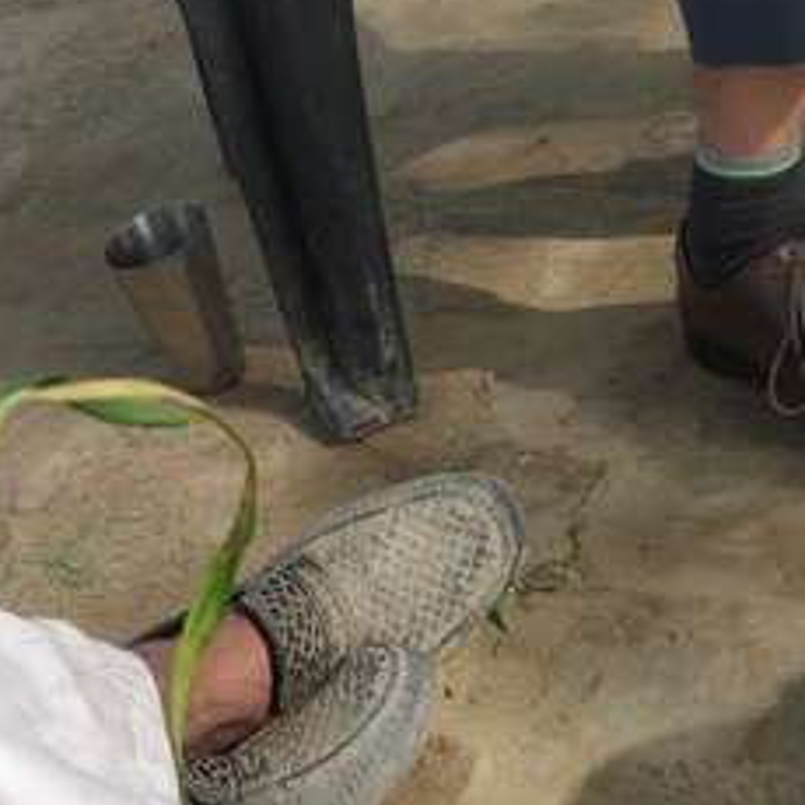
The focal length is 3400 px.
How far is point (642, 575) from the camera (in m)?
1.68
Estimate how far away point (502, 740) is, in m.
1.63
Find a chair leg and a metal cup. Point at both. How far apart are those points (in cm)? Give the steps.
Chair leg: at (320, 194), depth ≈ 179.7 cm
Metal cup: at (180, 295), depth ≈ 191.3 cm
Difference across the image ≈ 8.1 cm
Depth difference = 191.3 - 179.7 = 11.6 cm
Distance = √(difference across the image² + depth difference²) = √(8.1² + 11.6²) = 14.1 cm
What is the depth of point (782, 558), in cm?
164.8
